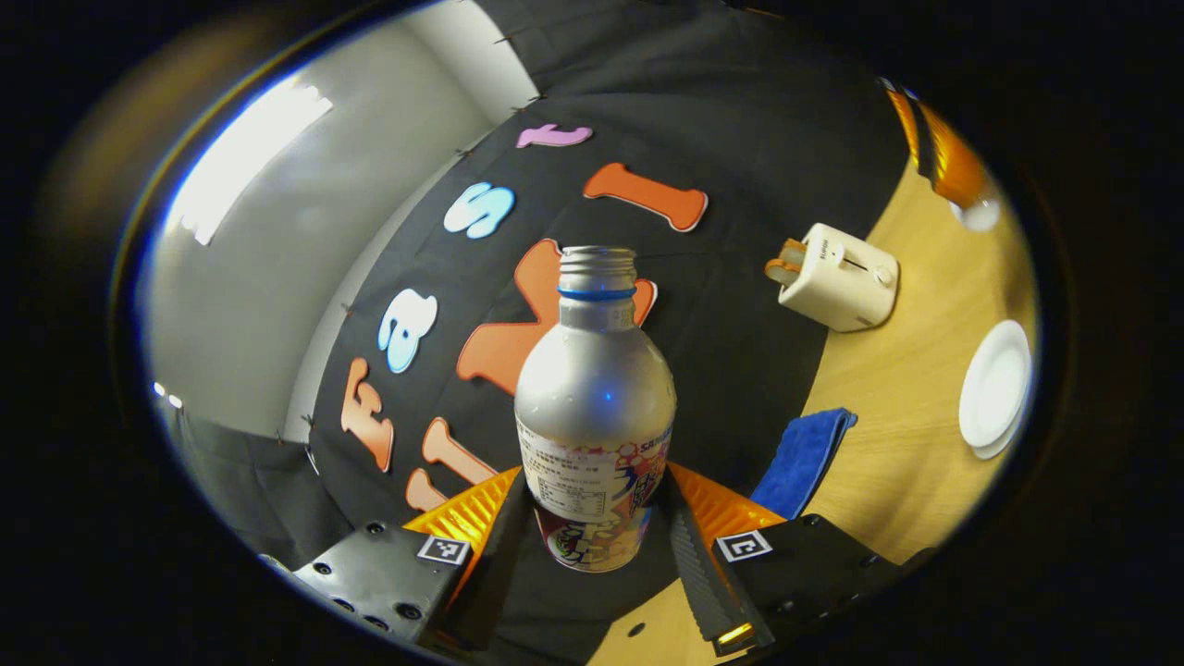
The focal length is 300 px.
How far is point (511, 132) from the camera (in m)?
0.820
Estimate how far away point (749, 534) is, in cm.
6.3
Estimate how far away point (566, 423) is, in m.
0.086
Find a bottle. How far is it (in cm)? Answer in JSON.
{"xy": [594, 399], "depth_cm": 8.6}
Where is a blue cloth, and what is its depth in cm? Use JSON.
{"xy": [811, 437], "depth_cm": 36.9}
